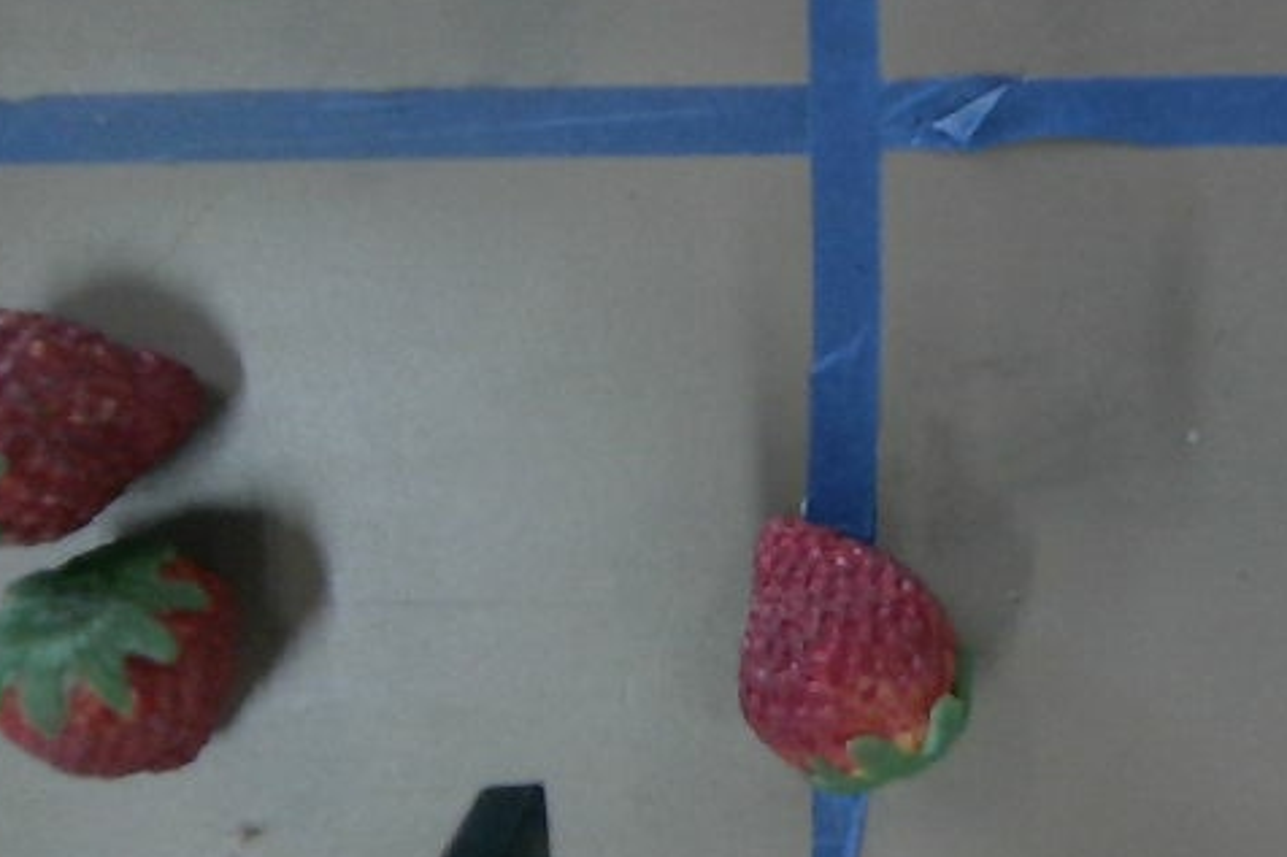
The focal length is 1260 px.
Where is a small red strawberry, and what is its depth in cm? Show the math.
Pixel: (106, 650)
Edge pixels: (105, 547), (105, 774)
Apparent size = 774 - 547 = 227 px
True size ≈ 3.1 cm
Distance from the camera = focal length * true size / apparent size = 1260 * 3.1 / 227 = 17.2 cm
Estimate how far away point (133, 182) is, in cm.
18.2
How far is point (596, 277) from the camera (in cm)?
18.4
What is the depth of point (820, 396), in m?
0.187
